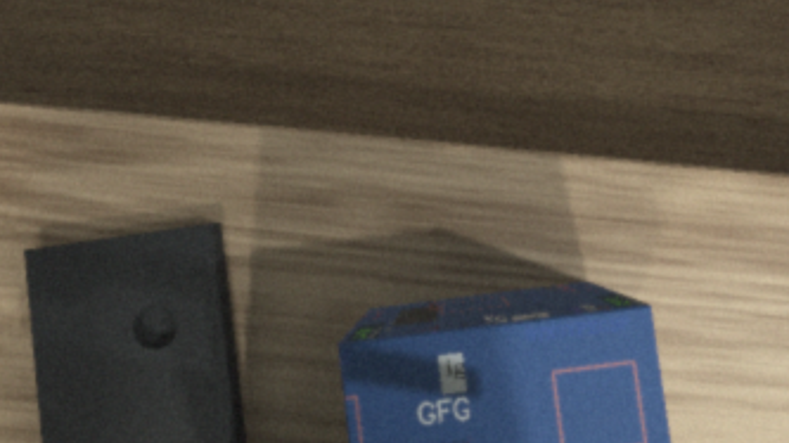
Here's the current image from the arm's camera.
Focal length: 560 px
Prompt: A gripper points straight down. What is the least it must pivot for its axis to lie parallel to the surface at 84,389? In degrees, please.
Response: 90 deg

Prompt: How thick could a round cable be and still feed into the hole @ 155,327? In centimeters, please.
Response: 2.1 cm

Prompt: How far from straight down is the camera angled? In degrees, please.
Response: 5 deg

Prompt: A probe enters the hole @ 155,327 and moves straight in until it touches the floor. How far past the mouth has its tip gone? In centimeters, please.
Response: 0.8 cm

